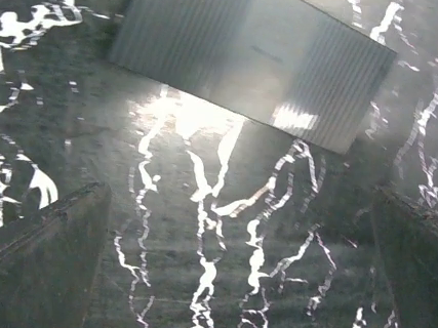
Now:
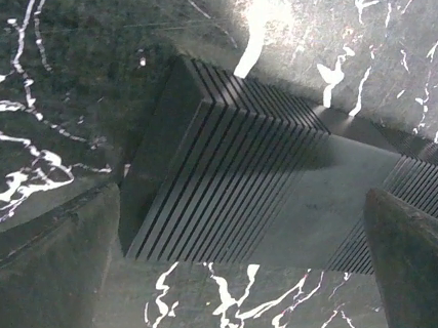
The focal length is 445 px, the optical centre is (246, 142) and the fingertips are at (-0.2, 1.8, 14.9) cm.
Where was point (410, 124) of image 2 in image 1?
[346, 21]
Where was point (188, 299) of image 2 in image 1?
[168, 175]
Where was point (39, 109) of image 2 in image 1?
out of view
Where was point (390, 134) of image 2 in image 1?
[321, 12]
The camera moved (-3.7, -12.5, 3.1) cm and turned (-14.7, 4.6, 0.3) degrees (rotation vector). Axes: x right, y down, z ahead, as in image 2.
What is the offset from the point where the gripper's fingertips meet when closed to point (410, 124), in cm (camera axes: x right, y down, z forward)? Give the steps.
Match in image 1: (346, 21)
Lens distortion: small
Without the rotation = (346, 21) rotated by (14.7, -4.6, -0.3) degrees = (317, -111)
Shift in y = -111 - 124 = -235 px
Pixels from centre = -111 - 142 = -253 px
Depth = (focal length * move down - pixels from centre * move ahead) / shift = (445 * (-12.5) - (-253) * 3.1) / (-235) = (-5562.5 - (-784.3)) / (-235) = -4778.2 / (-235) = 20.3 cm
Right of the camera = (x - centre x) * depth / focal length = (410 - 246) * 20.3 / 445 = 7.5 cm
Down from the camera = (y - centre y) * depth / focal length = (124 - 142) * 20.3 / 445 = -0.8 cm
From the fingertips = (right, down, depth) - fingertips = (7.5, -0.8, 20.3) - (-0.2, 1.8, 14.9) = (7.7, -2.6, 5.4) cm
If I closed now, would that point be between the fingertips? no
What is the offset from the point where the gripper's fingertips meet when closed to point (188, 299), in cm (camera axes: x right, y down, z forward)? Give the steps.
Match in image 1: (168, 175)
Lens distortion: small
Without the rotation = (168, 175) rotated by (14.7, -4.6, -0.3) degrees = (129, 60)
Shift in y = 60 - 299 = -239 px
Pixels from centre = 60 - 142 = -82 px
Depth = (focal length * move down - pixels from centre * move ahead) / shift = (445 * (-12.5) - (-82) * 3.1) / (-239) = (-5562.5 - (-254.2)) / (-239) = -5308.3 / (-239) = 22.2 cm
Right of the camera = (x - centre x) * depth / focal length = (188 - 246) * 22.2 / 445 = -2.9 cm
Down from the camera = (y - centre y) * depth / focal length = (299 - 142) * 22.2 / 445 = 7.8 cm
From the fingertips = (right, down, depth) - fingertips = (-2.9, 7.8, 22.2) - (-0.2, 1.8, 14.9) = (-2.7, 6.0, 7.3) cm
If I closed now, would that point be between the fingertips? no
